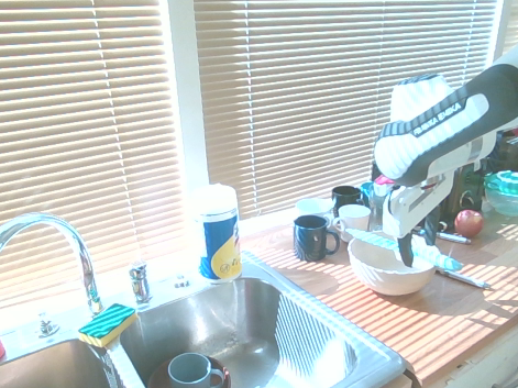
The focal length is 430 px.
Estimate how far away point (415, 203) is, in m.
0.759
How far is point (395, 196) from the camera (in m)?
0.731
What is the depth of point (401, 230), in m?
0.744
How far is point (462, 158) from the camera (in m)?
0.615
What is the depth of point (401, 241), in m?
0.797
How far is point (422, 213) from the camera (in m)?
0.782
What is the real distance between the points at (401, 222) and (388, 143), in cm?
18.3
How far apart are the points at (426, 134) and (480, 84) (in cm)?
9.5
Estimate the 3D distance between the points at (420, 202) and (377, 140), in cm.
19.9
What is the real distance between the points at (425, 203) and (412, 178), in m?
0.200
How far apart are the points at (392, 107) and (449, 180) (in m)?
0.217
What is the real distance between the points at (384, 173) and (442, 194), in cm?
25.1
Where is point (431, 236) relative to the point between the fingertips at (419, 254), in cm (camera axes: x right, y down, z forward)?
2.8, -3.5, 0.8
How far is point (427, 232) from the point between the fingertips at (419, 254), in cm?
4.9
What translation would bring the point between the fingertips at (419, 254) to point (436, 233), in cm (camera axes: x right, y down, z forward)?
3.3, -4.2, 0.1
